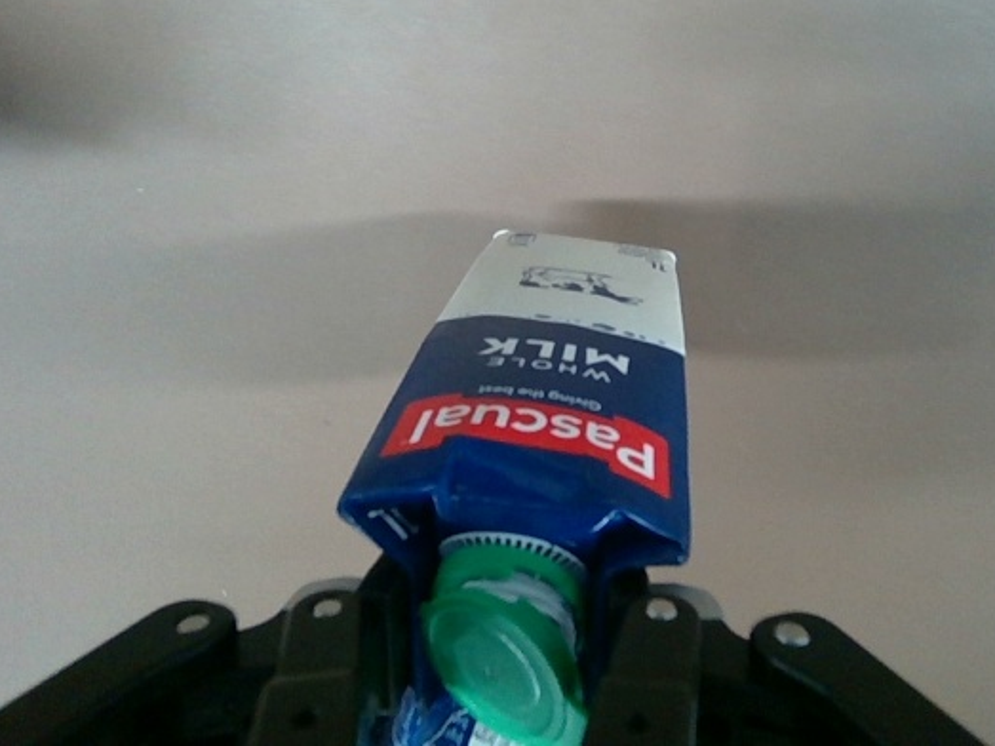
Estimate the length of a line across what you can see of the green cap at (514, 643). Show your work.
Real size: about 2.4 cm
Opposite edges: (428, 647), (570, 642)
Size in pixels = sqrt((570 - 428)^2 + (647 - 642)^2) = 142 px
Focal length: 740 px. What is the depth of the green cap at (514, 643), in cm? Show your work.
Distance = focal length * real size / size in pixels = 740 * 2.4 / 142 = 12.5 cm
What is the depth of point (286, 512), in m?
0.452
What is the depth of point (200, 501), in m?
0.453
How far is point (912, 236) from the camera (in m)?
0.369
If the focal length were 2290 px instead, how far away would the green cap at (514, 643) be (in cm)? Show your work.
Distance = focal length * real size / size in pixels = 2290 * 2.4 / 142 = 38.7 cm
